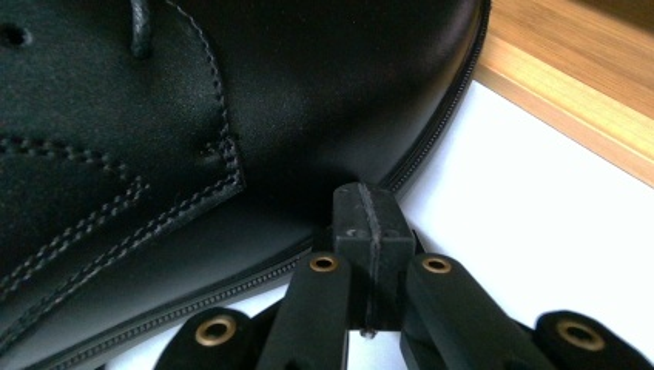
[INFO] nearest pick (point column 536, row 71, point column 43, row 201): point column 43, row 201
[INFO] point column 264, row 159 depth (from camera) (cm): 9.5
[INFO] distance from camera to point column 122, row 270 (cm): 8.5
[INFO] point column 358, row 216 camera distance (cm): 8.2
[INFO] 3D dist point column 358, row 216 to point column 536, row 71 (cm): 11.9
[INFO] range to point column 23, row 253 (cm): 7.1
[INFO] 3D distance between point column 23, row 253 and point column 303, row 53 (cm): 8.2
